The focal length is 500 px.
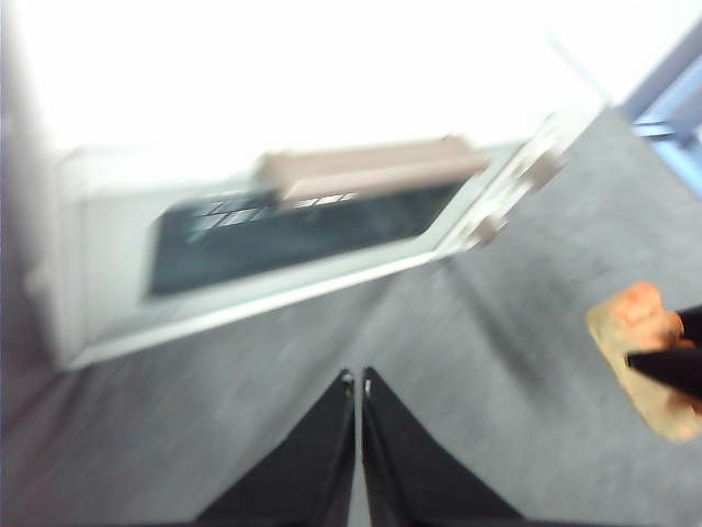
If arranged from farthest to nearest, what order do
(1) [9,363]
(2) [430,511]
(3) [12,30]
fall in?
(1) [9,363] → (3) [12,30] → (2) [430,511]

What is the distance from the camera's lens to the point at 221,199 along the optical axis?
0.241 meters

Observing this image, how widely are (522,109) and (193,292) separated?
0.771 ft

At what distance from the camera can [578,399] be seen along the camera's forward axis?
483 millimetres

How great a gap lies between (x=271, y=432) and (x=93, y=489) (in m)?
0.110

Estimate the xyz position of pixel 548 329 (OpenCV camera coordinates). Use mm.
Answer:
(199, 69, 524)

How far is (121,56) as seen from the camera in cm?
20.1

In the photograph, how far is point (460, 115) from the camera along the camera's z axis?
0.283 m

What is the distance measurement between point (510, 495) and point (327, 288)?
218 mm

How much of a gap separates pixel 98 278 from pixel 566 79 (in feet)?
1.096

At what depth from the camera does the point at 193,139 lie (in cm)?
19.9

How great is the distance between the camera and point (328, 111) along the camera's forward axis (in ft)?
0.771

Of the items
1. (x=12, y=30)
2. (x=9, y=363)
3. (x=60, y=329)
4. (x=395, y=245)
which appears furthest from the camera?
(x=395, y=245)

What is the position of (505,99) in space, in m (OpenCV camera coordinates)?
(0.091, -0.103, 0.312)

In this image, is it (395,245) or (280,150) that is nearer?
(280,150)

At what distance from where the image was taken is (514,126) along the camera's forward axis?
1.080ft

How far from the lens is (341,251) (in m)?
0.370

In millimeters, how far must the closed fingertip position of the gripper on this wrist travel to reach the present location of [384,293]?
331

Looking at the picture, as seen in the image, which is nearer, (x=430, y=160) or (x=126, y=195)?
(x=126, y=195)

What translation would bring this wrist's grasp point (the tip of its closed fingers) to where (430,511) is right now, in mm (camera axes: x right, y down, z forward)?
(10, 6, -66)

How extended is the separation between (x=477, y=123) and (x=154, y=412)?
275 mm

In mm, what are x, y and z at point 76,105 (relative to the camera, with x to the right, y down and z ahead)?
(-101, -57, 179)

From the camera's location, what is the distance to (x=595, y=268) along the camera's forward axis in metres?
0.624

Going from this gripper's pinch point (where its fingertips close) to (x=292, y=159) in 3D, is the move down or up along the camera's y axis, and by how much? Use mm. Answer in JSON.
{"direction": "up", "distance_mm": 75}

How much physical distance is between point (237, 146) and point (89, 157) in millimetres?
57

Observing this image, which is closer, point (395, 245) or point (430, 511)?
point (430, 511)

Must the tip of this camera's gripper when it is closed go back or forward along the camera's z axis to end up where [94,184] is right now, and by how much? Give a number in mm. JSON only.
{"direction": "forward", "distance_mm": 61}
